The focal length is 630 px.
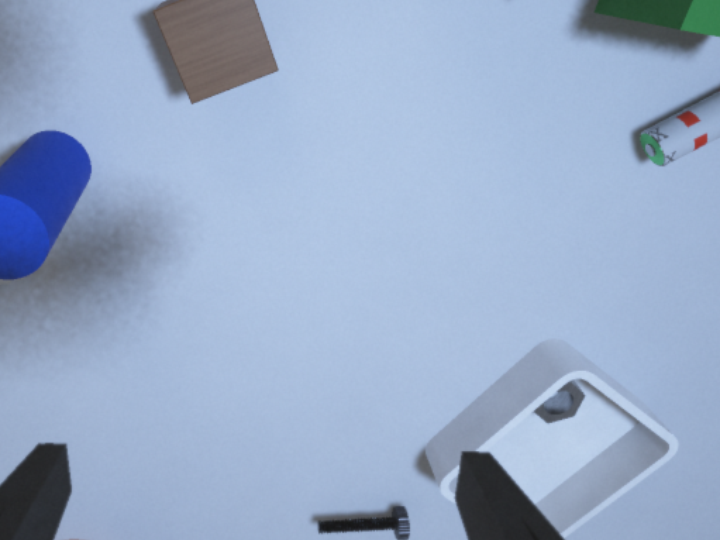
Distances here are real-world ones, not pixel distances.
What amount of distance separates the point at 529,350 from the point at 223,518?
208 millimetres

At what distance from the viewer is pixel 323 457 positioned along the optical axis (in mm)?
376

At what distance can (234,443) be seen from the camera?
0.359 meters

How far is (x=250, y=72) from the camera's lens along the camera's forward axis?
23.2 centimetres

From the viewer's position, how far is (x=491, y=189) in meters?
0.315

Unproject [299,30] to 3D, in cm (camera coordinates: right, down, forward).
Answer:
(-2.6, -10.0, 26.2)

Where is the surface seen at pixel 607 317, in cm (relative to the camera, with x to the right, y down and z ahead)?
(13.1, 2.6, 36.5)

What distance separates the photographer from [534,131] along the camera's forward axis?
305mm

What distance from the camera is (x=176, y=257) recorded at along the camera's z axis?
29.8 centimetres

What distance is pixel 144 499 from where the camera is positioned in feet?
1.204

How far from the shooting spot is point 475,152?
30.4 cm

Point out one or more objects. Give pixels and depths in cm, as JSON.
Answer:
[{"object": "nut", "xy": [561, 403], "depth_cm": 37.4}, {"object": "tray", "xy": [562, 451], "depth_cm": 40.3}, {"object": "bolt", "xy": [371, 523], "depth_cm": 39.3}, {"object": "cylinder", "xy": [23, 206], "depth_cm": 19.5}, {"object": "block", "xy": [216, 37], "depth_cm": 22.4}]
